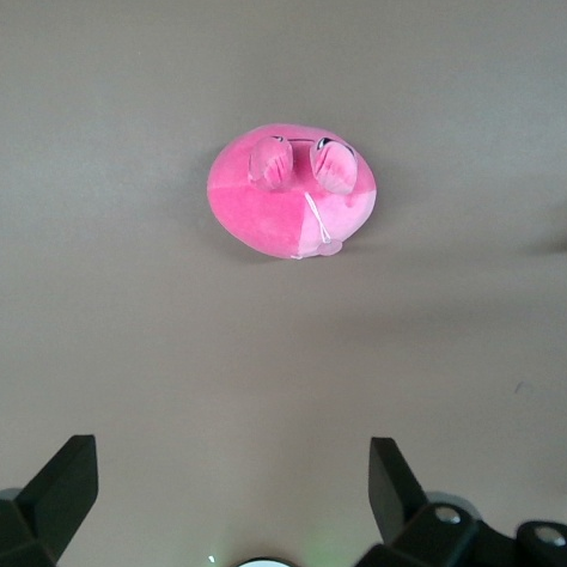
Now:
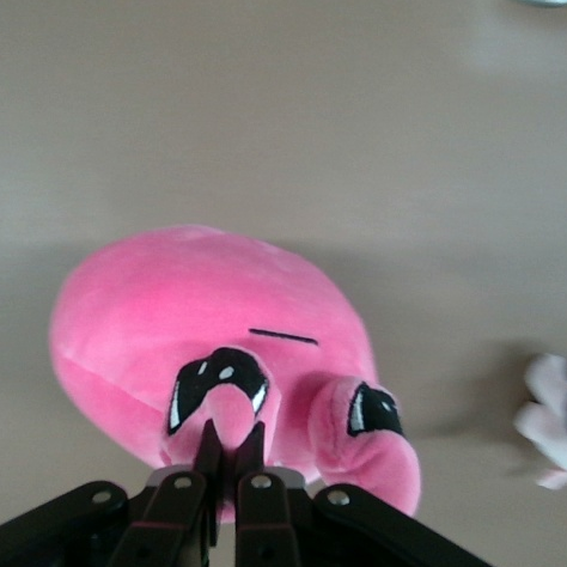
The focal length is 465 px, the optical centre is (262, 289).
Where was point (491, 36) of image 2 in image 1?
out of view
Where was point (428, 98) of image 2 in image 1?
out of view
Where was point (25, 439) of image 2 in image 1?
[250, 260]
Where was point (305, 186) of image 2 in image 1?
[441, 52]
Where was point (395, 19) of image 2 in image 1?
out of view
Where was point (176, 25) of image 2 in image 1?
out of view
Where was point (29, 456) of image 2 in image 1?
[253, 272]
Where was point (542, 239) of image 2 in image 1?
out of view
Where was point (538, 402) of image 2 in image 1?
out of view
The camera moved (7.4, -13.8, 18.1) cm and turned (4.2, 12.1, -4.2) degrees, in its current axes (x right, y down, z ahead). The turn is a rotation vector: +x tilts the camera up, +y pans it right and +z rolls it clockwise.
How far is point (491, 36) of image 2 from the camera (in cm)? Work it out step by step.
Match in image 1: out of view, so can't triangulate
Estimated depth ~ 46.7 cm
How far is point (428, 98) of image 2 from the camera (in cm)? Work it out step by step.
Match in image 1: out of view, so can't triangulate
Estimated depth ~ 46.2 cm
